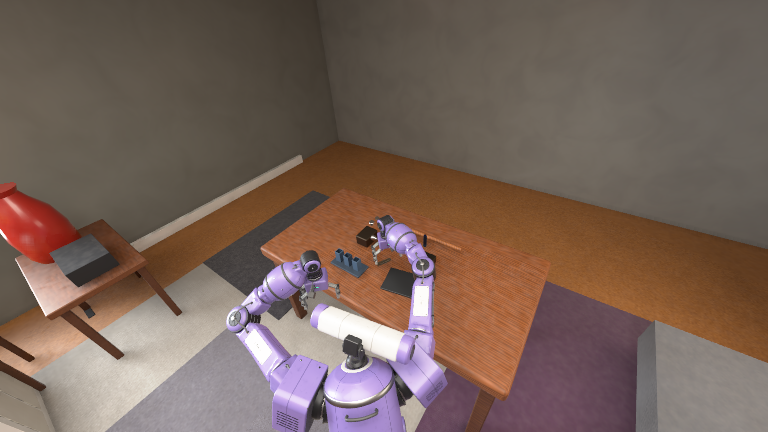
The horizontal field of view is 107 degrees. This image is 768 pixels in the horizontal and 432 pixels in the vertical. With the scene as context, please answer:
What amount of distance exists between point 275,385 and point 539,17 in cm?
353.1

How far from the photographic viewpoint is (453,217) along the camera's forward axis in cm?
331.1

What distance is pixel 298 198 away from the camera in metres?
3.809

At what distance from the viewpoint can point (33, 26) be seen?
2.146 m

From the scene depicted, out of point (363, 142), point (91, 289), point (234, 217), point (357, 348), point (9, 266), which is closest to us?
point (357, 348)

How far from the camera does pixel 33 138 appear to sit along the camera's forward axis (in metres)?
2.315

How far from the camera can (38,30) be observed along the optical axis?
7.120 ft

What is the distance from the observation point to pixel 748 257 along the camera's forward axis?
2.617m

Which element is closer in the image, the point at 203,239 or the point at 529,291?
the point at 529,291

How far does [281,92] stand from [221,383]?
351.5 cm

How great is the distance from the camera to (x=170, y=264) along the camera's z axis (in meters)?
2.970

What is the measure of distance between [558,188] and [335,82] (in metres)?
3.559

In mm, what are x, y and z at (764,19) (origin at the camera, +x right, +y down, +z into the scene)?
(2694, -1391, 2036)

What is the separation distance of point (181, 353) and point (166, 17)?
3043 millimetres

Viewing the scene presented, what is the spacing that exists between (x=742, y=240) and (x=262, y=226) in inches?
191.84

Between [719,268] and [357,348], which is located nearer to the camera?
[357,348]

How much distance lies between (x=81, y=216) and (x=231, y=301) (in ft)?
5.505

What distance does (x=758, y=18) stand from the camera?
2048mm

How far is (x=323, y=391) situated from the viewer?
0.890 meters

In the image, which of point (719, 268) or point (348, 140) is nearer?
point (719, 268)

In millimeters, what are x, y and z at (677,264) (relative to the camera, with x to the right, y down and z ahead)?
(2654, 439, 2601)

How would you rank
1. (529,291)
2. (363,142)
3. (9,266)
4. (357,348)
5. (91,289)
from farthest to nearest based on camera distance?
(363,142) > (9,266) > (91,289) > (529,291) > (357,348)

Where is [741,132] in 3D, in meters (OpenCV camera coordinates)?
(2.963, -0.692, 2.384)
